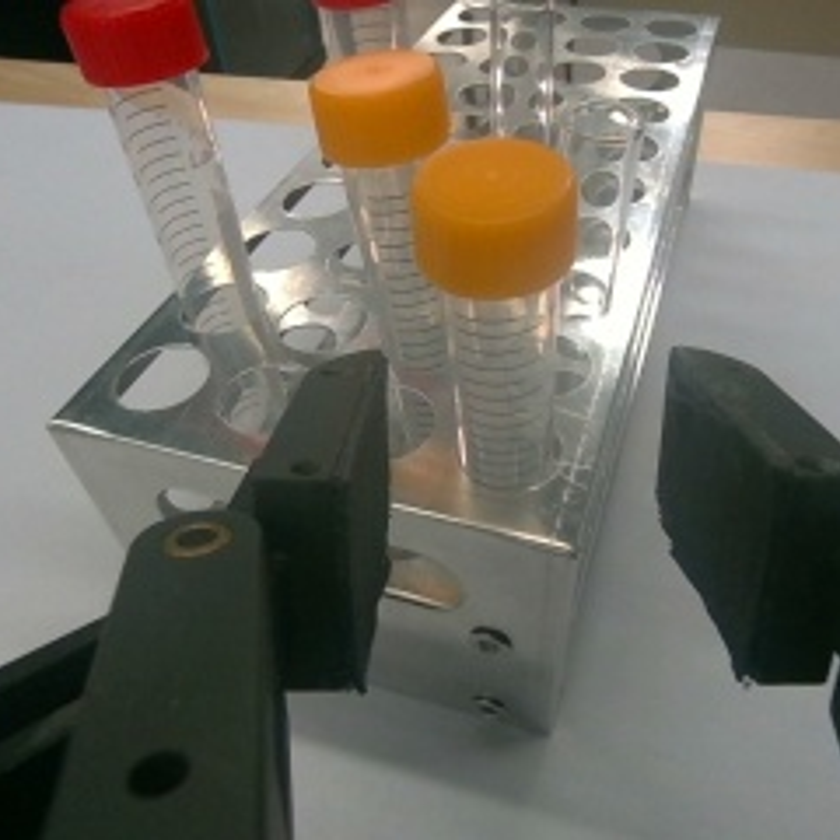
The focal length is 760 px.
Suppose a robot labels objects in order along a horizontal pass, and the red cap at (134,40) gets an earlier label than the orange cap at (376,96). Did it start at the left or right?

Left

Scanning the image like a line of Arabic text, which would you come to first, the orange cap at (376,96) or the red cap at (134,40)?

The orange cap

